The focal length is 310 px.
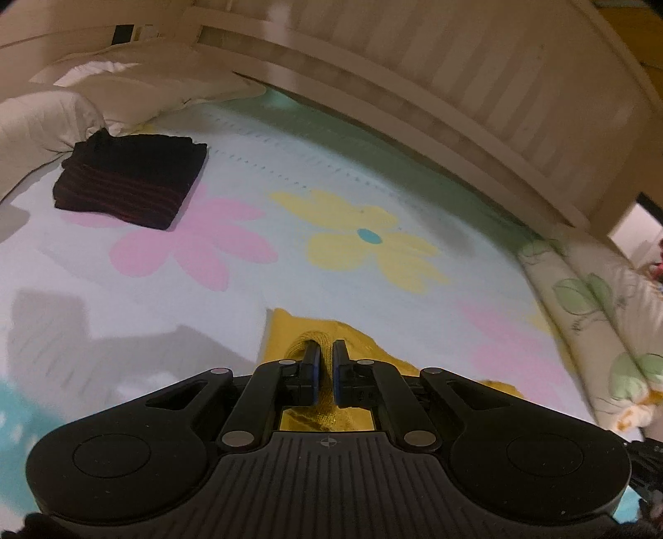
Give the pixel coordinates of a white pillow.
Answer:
(50,120)

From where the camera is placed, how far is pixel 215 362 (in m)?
0.250

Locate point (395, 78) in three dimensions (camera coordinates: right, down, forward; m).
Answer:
(0.196, -0.609, 0.786)

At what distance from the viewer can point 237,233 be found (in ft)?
1.247

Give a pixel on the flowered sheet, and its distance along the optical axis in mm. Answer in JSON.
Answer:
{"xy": [352, 232], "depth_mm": 500}

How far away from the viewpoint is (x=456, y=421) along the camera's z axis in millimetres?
68

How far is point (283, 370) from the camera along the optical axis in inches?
4.01

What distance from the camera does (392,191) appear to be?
27.62 inches

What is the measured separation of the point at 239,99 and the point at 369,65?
397mm

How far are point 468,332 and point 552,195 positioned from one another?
876mm

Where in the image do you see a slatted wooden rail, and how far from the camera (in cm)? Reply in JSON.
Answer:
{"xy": [477, 83], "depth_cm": 77.8}

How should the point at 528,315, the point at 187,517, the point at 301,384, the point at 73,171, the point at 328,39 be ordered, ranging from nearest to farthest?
the point at 187,517, the point at 301,384, the point at 73,171, the point at 528,315, the point at 328,39

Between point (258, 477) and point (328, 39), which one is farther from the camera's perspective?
point (328, 39)

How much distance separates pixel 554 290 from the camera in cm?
62.8

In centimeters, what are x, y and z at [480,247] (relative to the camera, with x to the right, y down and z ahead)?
(37.8, -8.0, 71.7)

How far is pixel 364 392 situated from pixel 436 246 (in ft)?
1.793

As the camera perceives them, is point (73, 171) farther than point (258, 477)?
Yes

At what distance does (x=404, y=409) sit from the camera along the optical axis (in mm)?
72

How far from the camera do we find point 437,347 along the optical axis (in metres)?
0.390

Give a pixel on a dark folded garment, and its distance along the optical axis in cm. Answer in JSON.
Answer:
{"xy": [129, 183], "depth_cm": 33.4}

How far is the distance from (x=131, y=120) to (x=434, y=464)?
24.65 inches
